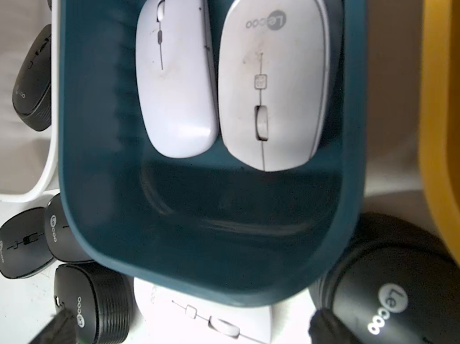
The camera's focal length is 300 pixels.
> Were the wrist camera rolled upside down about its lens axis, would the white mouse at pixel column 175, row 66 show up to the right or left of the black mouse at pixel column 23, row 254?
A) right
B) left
B) left
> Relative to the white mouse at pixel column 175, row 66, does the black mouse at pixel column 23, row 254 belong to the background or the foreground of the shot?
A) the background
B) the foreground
A) the background
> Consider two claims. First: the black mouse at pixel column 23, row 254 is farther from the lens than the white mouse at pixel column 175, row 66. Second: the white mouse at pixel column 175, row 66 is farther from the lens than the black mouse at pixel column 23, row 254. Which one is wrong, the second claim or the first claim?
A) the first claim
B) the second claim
B) the second claim
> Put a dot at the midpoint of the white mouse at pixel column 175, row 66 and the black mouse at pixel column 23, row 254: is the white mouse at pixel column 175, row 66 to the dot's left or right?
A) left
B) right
B) right
